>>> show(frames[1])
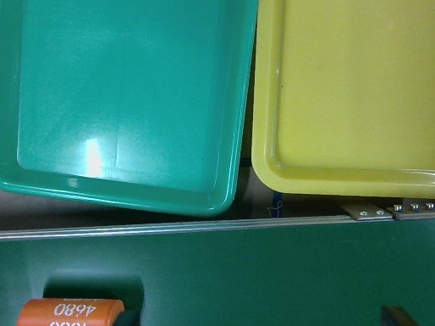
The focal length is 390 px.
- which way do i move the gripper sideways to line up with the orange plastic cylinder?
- left
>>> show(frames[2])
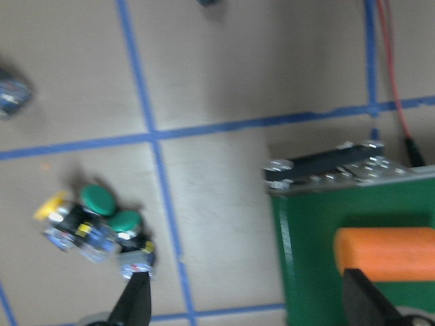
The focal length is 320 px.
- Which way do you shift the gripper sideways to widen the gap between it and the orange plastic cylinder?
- left
